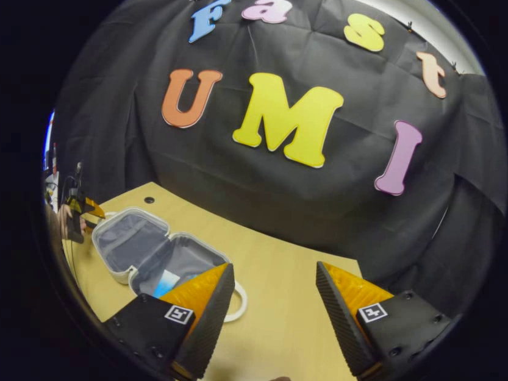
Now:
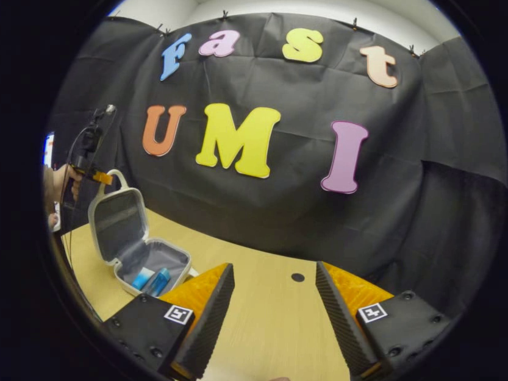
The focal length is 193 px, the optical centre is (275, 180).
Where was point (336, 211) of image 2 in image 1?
[380, 211]
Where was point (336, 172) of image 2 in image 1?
[390, 172]
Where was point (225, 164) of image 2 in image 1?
[272, 146]
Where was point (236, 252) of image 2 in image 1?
[272, 245]
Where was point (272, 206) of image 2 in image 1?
[318, 199]
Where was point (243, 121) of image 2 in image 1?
[298, 99]
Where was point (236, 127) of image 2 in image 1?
[290, 104]
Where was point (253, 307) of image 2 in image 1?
[298, 313]
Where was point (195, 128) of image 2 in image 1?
[234, 99]
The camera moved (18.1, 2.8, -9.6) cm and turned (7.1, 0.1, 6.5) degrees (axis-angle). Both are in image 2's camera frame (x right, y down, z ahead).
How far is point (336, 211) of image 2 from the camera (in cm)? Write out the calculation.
In image 1: (380, 211)
Lens distortion: too large to triangulate
Estimated depth ≈ 76.0 cm
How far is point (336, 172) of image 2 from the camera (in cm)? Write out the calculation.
In image 1: (390, 172)
Lens distortion: too large to triangulate
Estimated depth ≈ 72.5 cm
